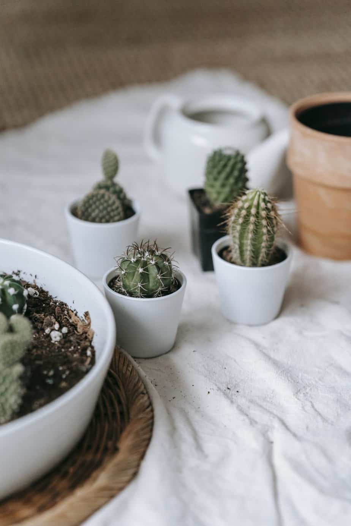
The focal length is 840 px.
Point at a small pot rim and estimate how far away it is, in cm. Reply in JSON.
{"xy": [143, 299], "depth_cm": 60.8}
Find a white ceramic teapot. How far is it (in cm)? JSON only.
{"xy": [199, 133], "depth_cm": 86.4}
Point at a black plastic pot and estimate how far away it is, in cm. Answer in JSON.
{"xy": [204, 230], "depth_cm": 74.4}
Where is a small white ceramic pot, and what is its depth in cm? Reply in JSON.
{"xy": [146, 318], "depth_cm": 61.9}
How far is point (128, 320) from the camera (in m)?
0.622
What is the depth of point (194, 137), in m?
0.866
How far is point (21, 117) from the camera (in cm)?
106.5
